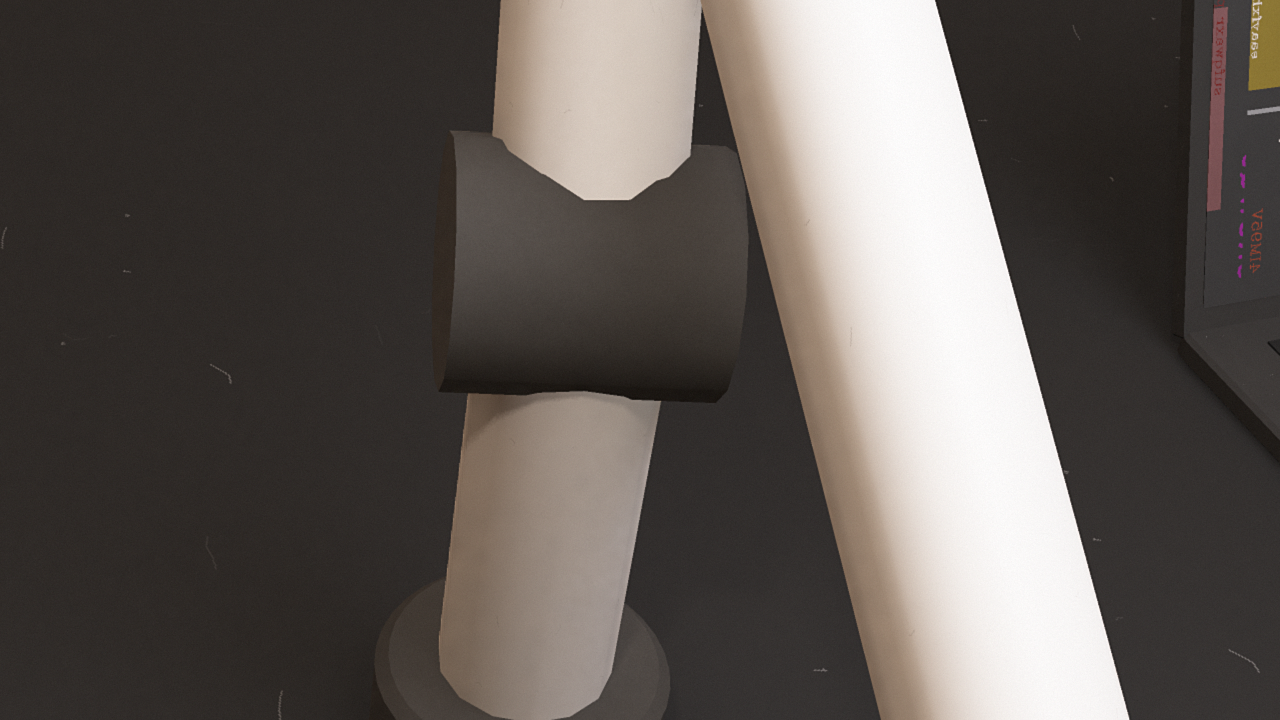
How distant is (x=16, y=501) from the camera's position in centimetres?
80.4

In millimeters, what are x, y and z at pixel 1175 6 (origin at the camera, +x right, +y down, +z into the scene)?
(271, -179, 1207)

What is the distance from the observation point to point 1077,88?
112.7 cm

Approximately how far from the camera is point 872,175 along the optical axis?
53.0cm

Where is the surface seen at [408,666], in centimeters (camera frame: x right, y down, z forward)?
(-7.0, 9.3, 72.0)

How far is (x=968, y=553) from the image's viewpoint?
51.4 centimetres

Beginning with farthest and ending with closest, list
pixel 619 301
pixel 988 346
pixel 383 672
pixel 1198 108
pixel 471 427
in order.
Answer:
pixel 1198 108
pixel 383 672
pixel 471 427
pixel 619 301
pixel 988 346

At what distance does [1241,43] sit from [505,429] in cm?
41.9

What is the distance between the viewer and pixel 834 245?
53.1cm

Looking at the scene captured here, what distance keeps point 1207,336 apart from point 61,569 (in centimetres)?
46.0

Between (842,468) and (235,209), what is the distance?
18.88 inches

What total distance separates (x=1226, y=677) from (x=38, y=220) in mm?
480

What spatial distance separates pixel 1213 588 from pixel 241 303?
37.6 centimetres

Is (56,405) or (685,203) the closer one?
(685,203)

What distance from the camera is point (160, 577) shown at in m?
0.785

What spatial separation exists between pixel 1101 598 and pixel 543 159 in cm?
32.7

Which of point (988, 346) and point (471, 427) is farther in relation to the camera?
point (471, 427)

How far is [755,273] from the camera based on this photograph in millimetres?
970

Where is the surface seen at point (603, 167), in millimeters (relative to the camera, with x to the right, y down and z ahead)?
(-9, -49, 609)

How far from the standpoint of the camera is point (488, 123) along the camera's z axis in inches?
40.61

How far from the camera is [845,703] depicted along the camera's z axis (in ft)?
2.567

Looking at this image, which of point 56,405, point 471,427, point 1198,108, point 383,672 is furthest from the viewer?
point 1198,108

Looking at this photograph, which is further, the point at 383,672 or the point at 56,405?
the point at 56,405
